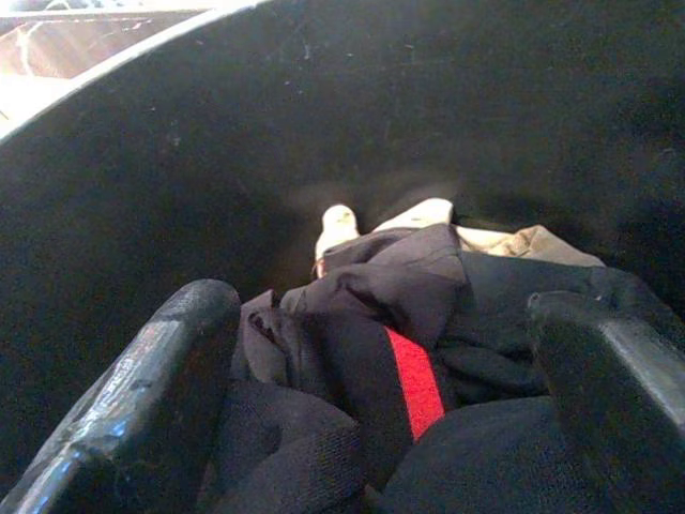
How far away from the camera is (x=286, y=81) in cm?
20.7

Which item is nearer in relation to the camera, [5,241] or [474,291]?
[5,241]

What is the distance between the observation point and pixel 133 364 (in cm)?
6.4

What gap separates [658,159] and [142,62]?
21.2 cm

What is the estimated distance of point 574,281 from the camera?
0.20 meters

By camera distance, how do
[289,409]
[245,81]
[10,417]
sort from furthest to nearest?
1. [245,81]
2. [10,417]
3. [289,409]

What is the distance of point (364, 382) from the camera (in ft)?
0.56

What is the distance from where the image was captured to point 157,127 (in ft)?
0.64

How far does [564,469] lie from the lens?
0.09 m

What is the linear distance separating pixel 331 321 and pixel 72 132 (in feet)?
0.44

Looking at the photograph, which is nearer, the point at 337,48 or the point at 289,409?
the point at 289,409

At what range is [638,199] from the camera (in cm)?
19.0

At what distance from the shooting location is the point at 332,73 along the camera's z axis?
0.21m

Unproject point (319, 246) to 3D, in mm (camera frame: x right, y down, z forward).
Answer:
(-16, -5, 262)

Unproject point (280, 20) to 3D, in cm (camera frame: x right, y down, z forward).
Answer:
(-2.8, -10.1, 18.7)

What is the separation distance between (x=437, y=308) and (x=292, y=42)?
13.8 centimetres

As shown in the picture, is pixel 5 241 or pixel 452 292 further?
pixel 452 292

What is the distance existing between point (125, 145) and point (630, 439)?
0.20 metres

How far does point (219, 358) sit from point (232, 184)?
0.16 metres

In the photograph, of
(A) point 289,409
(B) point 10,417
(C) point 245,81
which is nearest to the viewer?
(A) point 289,409

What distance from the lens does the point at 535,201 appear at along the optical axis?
223 mm

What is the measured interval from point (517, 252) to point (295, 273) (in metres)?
0.13

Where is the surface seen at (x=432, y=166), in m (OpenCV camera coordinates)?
(0.047, -0.048, 0.236)
